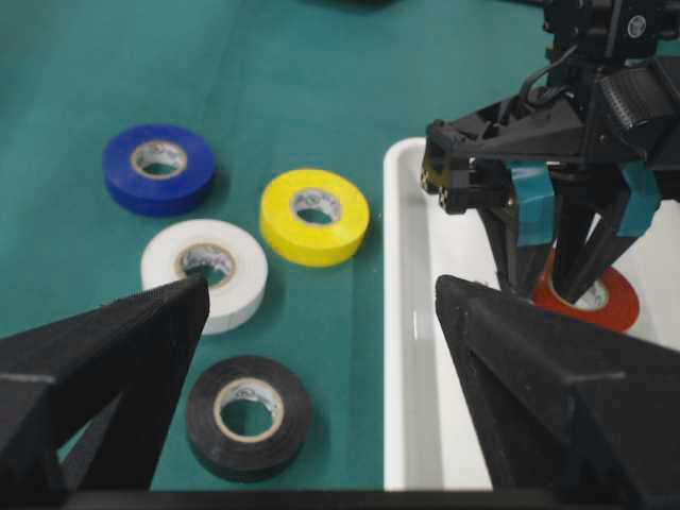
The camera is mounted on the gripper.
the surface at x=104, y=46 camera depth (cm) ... 55.3
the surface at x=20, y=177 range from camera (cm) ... 45.2
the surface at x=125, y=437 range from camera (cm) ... 12.1
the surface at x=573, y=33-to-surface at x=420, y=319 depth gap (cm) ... 10.2
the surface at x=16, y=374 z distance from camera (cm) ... 9.0
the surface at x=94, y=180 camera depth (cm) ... 46.2
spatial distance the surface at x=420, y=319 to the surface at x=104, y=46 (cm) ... 33.9
